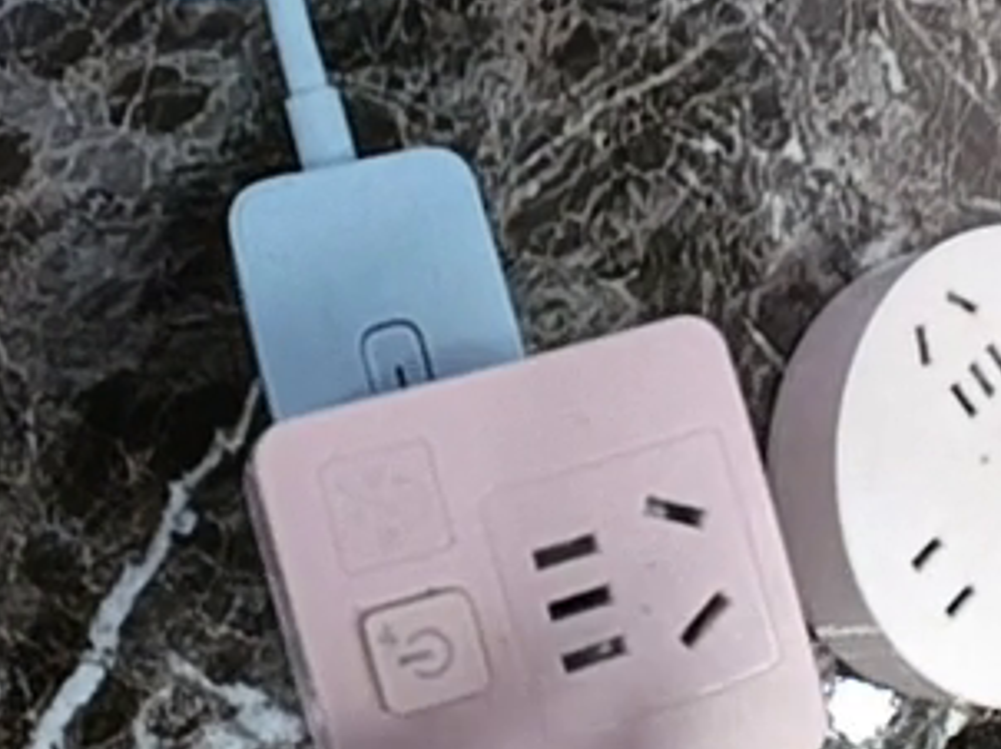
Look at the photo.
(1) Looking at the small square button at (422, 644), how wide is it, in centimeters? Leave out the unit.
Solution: 1.2
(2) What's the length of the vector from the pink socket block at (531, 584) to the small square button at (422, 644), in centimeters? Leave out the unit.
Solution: 1.4
